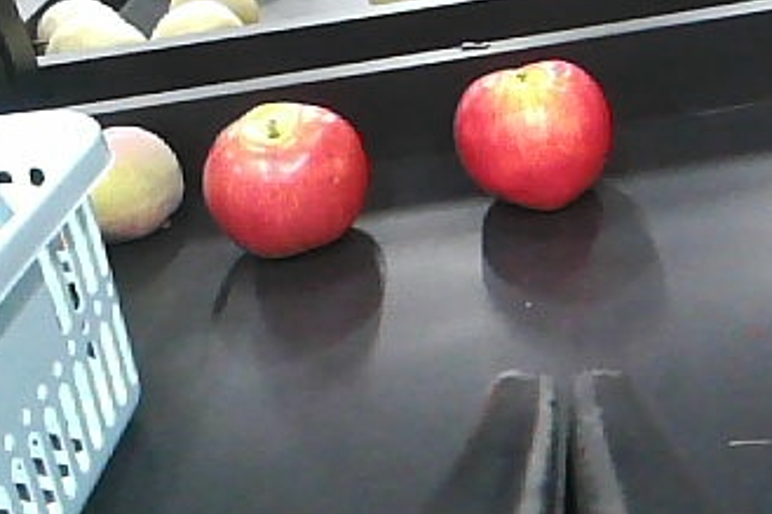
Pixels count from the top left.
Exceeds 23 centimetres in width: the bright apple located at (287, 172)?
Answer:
no
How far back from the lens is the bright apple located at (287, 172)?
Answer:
around 0.692 metres
